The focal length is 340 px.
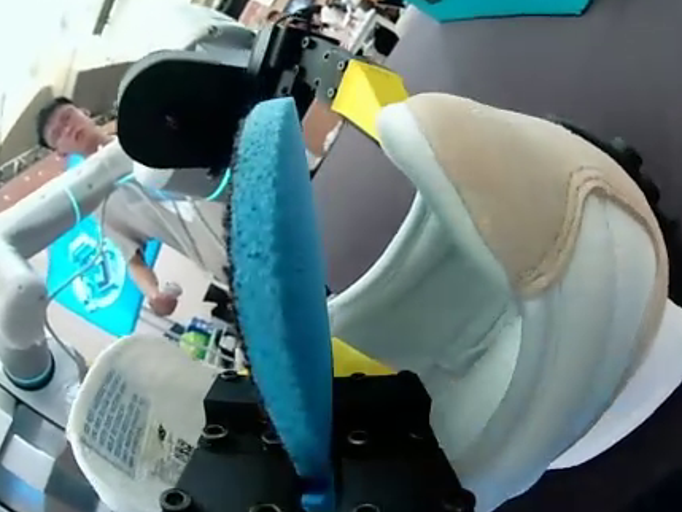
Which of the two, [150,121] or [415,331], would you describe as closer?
[415,331]

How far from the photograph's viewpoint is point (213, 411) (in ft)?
0.231

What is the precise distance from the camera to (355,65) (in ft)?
0.334

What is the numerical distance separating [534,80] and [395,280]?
0.202 meters

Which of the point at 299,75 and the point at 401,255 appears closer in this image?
the point at 401,255

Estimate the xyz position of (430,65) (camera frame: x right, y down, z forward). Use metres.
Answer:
(0.129, -0.260, 0.401)

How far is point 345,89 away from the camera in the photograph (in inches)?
4.19

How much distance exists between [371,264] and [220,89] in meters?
0.226

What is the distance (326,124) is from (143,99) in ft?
8.040

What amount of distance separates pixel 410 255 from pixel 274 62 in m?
0.110

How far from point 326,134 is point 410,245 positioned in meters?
2.506

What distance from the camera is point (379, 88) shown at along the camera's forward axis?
3.93 inches

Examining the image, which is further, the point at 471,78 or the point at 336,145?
the point at 336,145

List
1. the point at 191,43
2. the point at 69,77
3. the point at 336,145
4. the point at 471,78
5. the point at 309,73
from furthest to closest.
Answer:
the point at 69,77 → the point at 336,145 → the point at 471,78 → the point at 191,43 → the point at 309,73

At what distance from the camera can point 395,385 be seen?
3.33 inches

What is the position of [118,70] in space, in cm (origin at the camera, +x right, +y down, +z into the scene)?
(-376.7, -305.1, 409.6)

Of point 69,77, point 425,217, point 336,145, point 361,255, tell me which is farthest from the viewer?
point 69,77

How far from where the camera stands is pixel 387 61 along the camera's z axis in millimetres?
652

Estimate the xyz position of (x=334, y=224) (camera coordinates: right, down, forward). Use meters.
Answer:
(-0.010, -0.048, 0.514)

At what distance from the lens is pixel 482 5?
0.259 m

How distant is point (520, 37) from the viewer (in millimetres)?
220

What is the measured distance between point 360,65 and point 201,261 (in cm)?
101.0

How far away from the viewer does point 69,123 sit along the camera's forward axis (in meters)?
0.777
